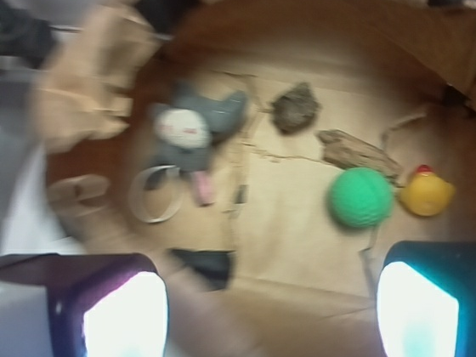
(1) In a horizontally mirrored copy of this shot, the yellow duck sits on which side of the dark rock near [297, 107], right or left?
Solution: left
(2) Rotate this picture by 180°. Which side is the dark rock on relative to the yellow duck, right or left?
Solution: right
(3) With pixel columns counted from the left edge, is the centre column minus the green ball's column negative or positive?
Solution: negative
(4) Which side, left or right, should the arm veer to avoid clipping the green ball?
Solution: left
